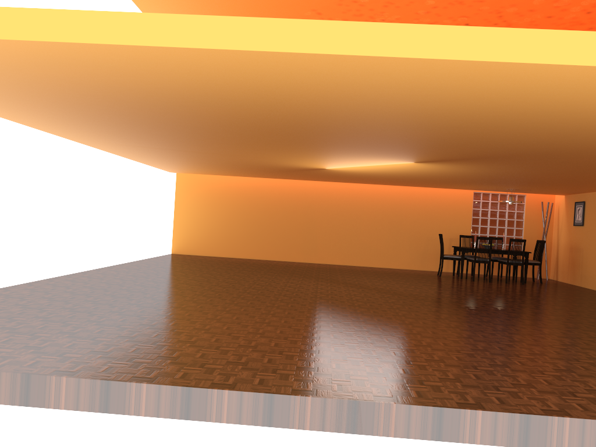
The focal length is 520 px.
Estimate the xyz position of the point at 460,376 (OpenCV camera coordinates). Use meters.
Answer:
(0.98, 0.92, 3.11)

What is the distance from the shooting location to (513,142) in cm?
474

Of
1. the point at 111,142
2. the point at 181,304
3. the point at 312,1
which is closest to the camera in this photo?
the point at 181,304

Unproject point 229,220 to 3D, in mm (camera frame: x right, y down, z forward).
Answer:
(-1467, -56, 11075)

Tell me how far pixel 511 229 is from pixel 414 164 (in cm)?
501

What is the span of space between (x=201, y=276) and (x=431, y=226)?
5.47m

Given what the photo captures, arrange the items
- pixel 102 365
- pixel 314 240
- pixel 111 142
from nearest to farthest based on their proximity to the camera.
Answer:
pixel 102 365, pixel 111 142, pixel 314 240

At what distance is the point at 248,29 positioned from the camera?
2.59 m

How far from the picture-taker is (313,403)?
8.46 ft

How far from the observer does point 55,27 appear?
2647 millimetres

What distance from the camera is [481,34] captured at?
8.31 feet

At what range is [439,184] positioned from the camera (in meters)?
9.63

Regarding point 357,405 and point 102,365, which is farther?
point 102,365

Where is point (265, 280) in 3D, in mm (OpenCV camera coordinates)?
(-466, 813, 7315)

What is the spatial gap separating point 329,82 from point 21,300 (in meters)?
3.50

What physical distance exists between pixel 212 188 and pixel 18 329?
7.66 m

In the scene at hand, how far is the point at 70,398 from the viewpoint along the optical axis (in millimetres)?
2645

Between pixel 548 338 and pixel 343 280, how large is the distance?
12.4ft

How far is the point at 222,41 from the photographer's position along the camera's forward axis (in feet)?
8.53

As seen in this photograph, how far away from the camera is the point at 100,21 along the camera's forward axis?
2.63m

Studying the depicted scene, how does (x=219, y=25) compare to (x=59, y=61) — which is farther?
(x=59, y=61)

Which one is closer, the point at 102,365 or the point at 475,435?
the point at 475,435

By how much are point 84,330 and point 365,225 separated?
7.85 meters
